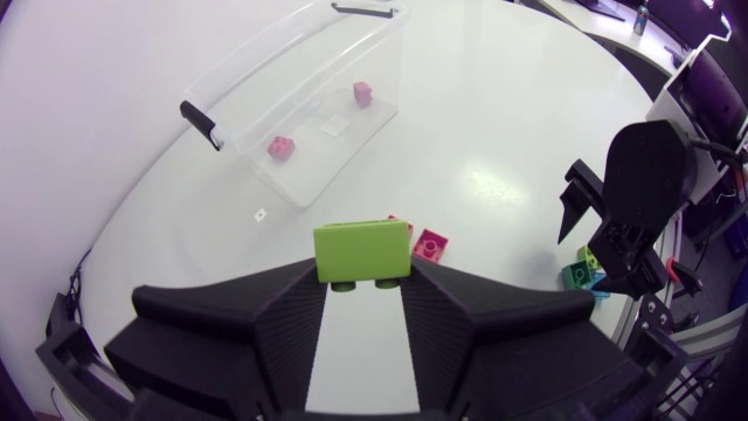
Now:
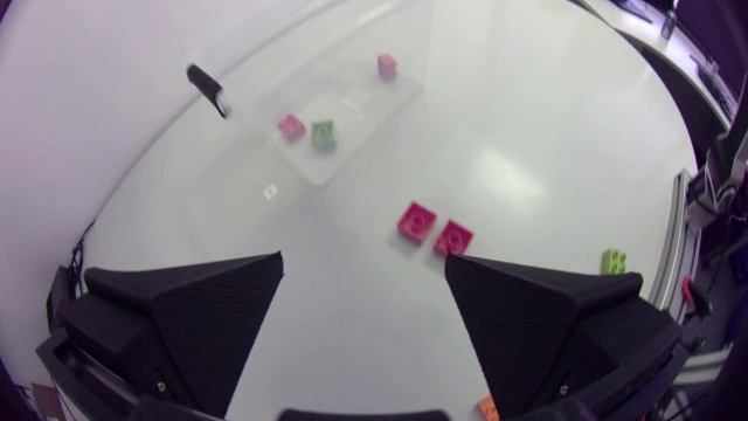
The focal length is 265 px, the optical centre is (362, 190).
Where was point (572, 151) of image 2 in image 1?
[543, 156]
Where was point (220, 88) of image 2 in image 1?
[214, 125]
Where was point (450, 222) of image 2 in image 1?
[425, 231]
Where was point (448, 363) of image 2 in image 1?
hidden
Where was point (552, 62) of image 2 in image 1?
[521, 73]
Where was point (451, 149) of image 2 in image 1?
[426, 164]
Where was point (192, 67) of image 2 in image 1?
[184, 102]
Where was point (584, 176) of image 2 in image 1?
[556, 178]
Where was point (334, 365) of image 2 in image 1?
[330, 371]
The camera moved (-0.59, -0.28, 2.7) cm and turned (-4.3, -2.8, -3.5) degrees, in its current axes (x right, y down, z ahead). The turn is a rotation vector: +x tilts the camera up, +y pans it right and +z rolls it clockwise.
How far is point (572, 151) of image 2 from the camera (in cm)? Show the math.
Match in image 1: (543, 156)
Lens distortion: too large to triangulate
Depth by eye ≈ 29.0 cm
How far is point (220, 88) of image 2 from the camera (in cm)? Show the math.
Match in image 1: (214, 125)
Lens distortion: too large to triangulate
Depth by eye ≈ 17.8 cm
